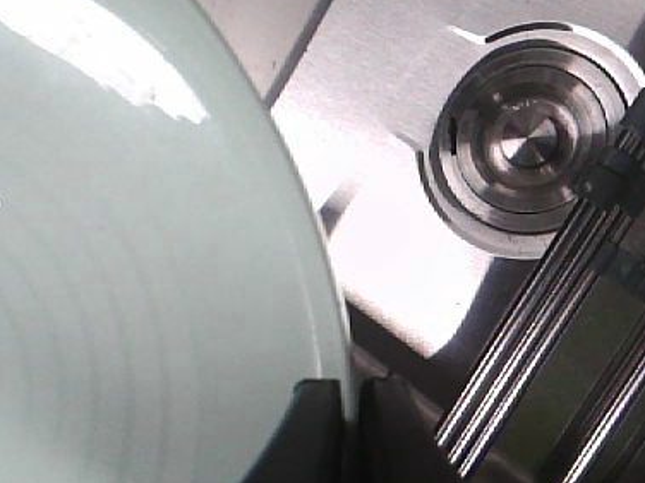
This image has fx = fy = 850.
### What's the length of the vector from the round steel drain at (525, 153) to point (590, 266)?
18.2cm

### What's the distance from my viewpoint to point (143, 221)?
14.1cm

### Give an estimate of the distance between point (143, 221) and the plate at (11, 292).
2.9cm

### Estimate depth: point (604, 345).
43.2cm

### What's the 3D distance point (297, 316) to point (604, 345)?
33.8cm

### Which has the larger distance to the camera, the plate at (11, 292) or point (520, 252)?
point (520, 252)

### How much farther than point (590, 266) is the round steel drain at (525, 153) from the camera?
17.1cm

